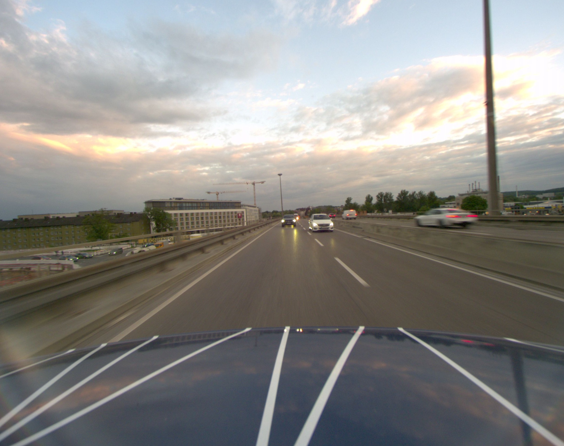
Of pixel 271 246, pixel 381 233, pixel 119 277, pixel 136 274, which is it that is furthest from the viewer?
pixel 381 233

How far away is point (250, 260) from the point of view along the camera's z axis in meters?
8.24

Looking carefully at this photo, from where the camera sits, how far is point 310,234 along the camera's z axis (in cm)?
1687

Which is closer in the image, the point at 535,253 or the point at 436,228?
the point at 535,253

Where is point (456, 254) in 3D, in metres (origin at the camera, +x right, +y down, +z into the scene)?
(5.76, 1.05, 7.10)

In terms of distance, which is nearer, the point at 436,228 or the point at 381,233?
the point at 381,233

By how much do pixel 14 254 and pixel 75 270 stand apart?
1686 inches

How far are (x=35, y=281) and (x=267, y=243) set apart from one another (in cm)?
5673

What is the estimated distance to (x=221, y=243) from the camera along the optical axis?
10.9 m

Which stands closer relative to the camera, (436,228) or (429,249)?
(429,249)

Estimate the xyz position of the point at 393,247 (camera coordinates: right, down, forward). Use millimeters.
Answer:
(5051, 1124, 9837)

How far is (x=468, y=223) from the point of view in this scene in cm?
1312

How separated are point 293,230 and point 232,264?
14.1m

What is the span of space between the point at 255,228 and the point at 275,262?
43.5 feet

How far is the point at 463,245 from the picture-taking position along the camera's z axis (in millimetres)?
6925

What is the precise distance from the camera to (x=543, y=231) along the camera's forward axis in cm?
1205

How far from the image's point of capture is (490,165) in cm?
2090

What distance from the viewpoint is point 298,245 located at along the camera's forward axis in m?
11.5

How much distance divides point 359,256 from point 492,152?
23.0 m

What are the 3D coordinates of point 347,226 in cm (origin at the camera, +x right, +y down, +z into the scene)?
(637, 35, 2110)

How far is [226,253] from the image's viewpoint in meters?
9.52

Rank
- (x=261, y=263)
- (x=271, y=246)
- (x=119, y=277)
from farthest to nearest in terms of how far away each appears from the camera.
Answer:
(x=271, y=246) > (x=261, y=263) > (x=119, y=277)

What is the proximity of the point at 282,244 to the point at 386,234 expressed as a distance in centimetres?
604
